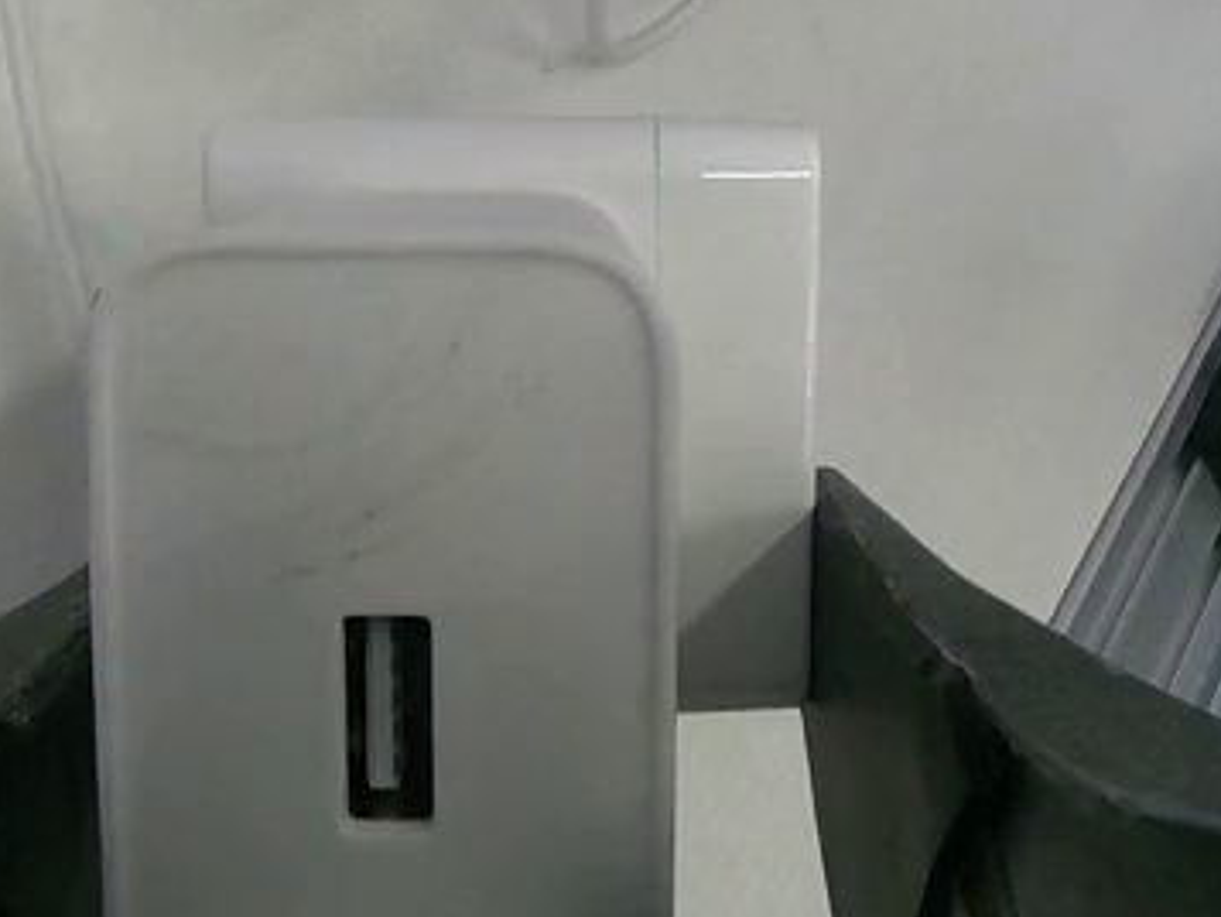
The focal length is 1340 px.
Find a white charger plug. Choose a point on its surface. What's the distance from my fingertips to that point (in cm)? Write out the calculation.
Where the fingertips would meet: pixel (529, 492), depth ≈ 14.8 cm
White charger plug: pixel (384, 573), depth ≈ 7.9 cm
Ahead = object depth − fingertip depth = 7.9 − 14.8 = -6.9 cm
Right of the fingertips ≈ -0.5 cm
Down from the fingertips ≈ -0.6 cm
Distance = √(ahead² + right² + down²) = √((-6.9)² + (-0.5)² + (-0.6)²) = 6.9 cm
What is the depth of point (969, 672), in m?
0.089
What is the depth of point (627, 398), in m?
0.080
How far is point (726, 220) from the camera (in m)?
0.125
